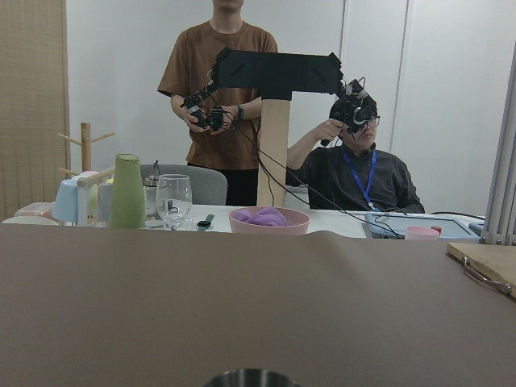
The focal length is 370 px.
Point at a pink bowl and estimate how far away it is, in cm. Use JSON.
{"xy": [293, 217], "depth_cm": 96.3}
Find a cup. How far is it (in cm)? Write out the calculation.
Position in the image: (420, 233)
Opposite edges: (405, 233), (439, 233)
Size in the image = 439 − 405 = 34 px
Physical size ≈ 8.1 cm
Distance from the camera = focal length × physical size / size in the image = 370 × 8.1 / 34 = 88.1 cm
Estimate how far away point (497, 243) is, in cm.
71.2
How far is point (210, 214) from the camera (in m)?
1.28
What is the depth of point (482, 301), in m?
0.49
